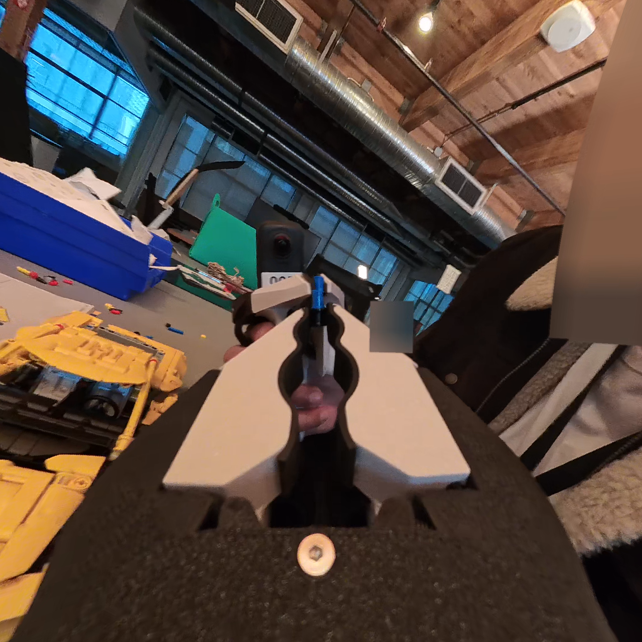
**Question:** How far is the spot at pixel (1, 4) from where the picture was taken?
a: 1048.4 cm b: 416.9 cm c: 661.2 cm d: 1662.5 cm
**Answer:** b

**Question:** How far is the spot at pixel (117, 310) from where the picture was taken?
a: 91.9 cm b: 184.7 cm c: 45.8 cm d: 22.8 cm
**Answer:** c

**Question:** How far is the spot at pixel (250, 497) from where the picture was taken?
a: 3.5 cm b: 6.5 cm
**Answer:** b

